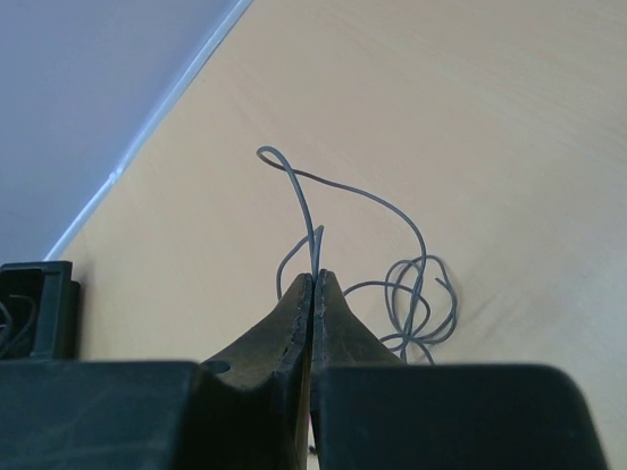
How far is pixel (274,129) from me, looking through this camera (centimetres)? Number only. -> 41.3
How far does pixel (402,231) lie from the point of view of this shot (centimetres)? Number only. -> 29.5
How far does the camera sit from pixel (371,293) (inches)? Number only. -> 11.6
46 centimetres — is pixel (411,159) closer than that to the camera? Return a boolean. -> true
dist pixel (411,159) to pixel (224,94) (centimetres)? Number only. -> 26.1
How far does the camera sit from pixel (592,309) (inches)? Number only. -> 8.4
